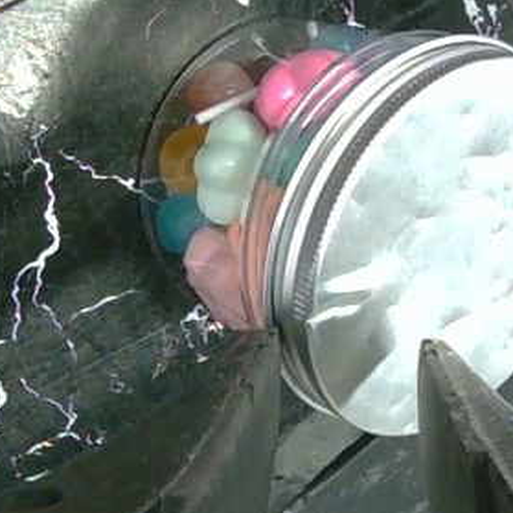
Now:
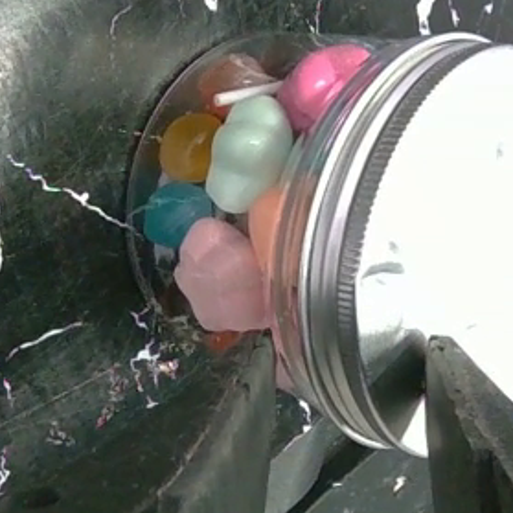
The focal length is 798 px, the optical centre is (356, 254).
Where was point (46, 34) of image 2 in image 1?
[87, 42]
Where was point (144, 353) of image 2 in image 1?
[193, 315]
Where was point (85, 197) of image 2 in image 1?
[131, 182]
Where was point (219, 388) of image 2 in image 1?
on the gripper
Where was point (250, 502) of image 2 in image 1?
on the gripper
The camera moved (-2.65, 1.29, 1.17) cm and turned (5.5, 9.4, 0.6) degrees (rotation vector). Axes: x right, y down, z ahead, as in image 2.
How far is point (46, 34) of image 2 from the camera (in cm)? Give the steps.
Match in image 1: (87, 42)
Lens distortion: small
With the camera's turn undone = (87, 42) rotated by (-5.5, -9.4, -0.6) degrees = (-63, 114)
Shift in x = -63 - 46 = -109 px
Pixels from centre = -63 - 356 = -419 px
Depth = (focal length * move right - pixels from centre * move ahead) / shift = (798 * (-2.65) - (-419) * 1.17) / (-109) = (-2114.7 - (-490.23)) / (-109) = -1624.47 / (-109) = 14.9 cm
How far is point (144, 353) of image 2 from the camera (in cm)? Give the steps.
Match in image 1: (193, 315)
Lens distortion: small
With the camera's turn undone = (193, 315) rotated by (-5.5, -9.4, -0.6) degrees = (49, 401)
Shift in x = 49 - 144 = -95 px
Pixels from centre = 49 - 356 = -307 px
Depth = (focal length * move right - pixels from centre * move ahead) / shift = (798 * (-2.65) - (-307) * 1.17) / (-95) = (-2114.7 - (-359.19)) / (-95) = -1755.51 / (-95) = 18.5 cm
